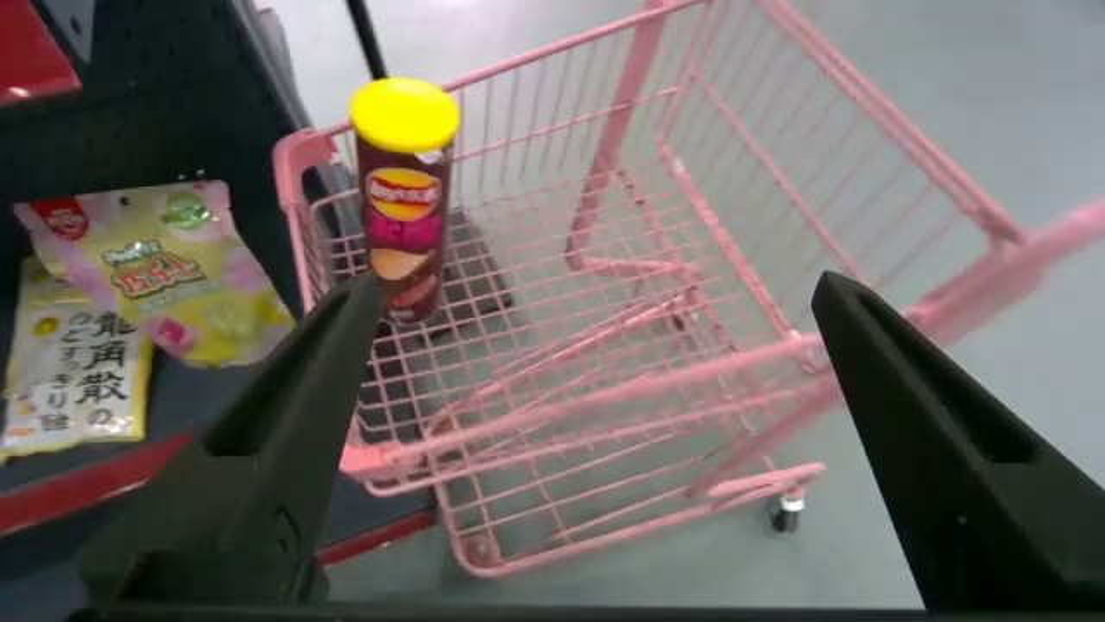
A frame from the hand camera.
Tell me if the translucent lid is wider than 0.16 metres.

Nope

